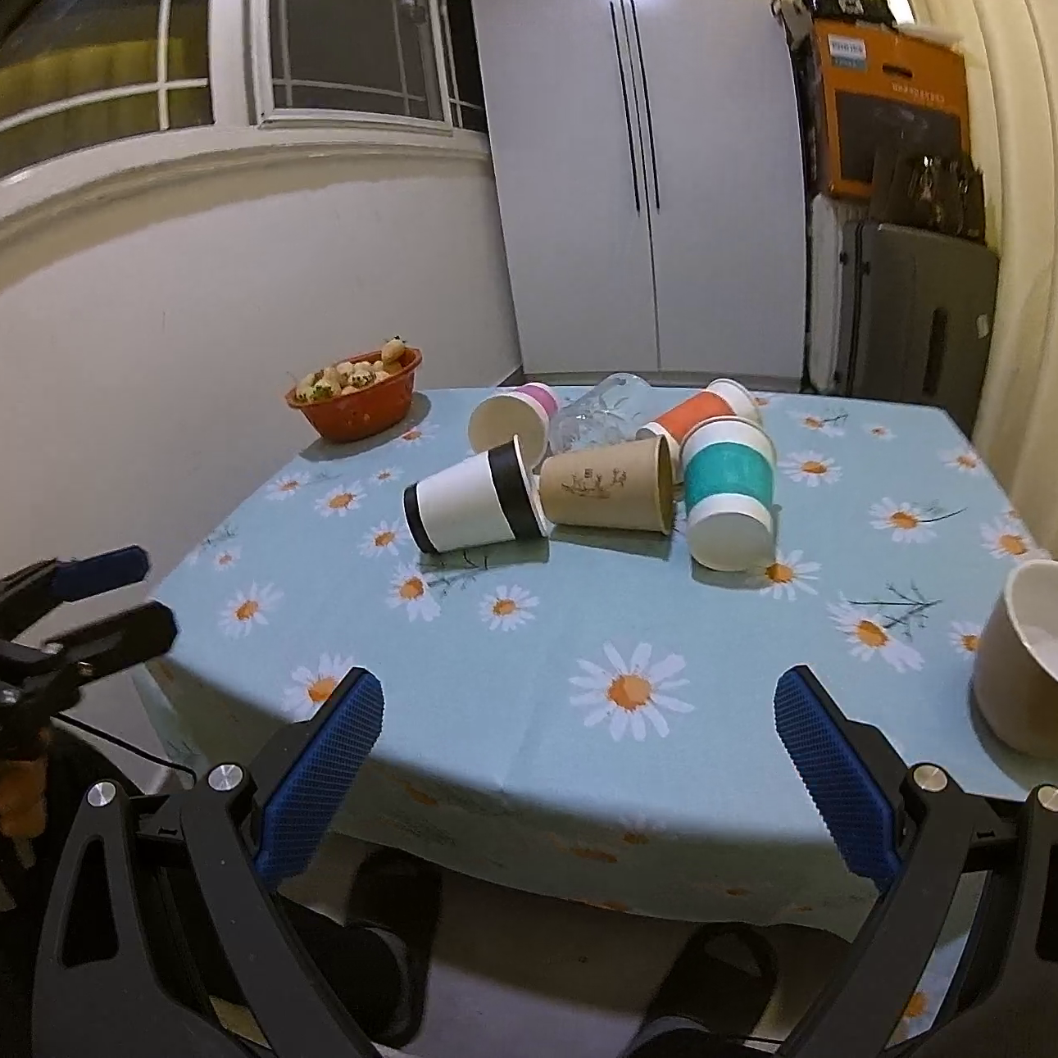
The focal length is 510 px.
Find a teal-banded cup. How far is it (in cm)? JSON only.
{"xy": [727, 495], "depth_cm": 29.6}
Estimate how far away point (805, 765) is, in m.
0.092
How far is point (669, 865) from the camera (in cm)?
22.3
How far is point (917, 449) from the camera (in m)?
0.422
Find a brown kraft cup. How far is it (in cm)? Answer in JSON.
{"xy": [606, 485], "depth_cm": 33.4}
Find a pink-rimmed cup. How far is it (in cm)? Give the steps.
Pixel: (510, 420)
Edge pixels: (473, 410), (549, 430)
Apparent size = sqrt((549 - 473)^2 + (430 - 410)^2) = 79 px
True size ≈ 7.1 cm
Distance = focal length * true size / apparent size = 510 * 7.1 / 79 = 45.8 cm
